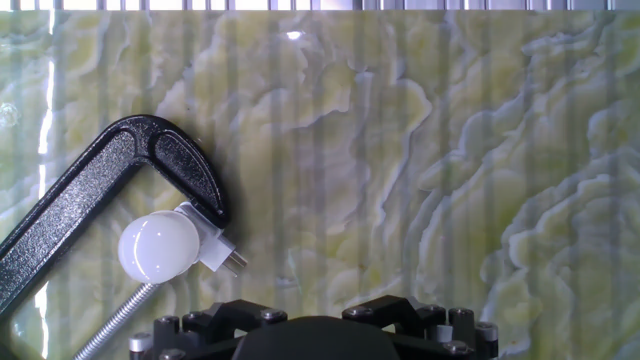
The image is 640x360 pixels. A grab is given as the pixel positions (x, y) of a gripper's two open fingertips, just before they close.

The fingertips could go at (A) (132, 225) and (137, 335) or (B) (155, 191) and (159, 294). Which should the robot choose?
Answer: B

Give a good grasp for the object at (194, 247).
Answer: [[148, 200], [189, 284]]

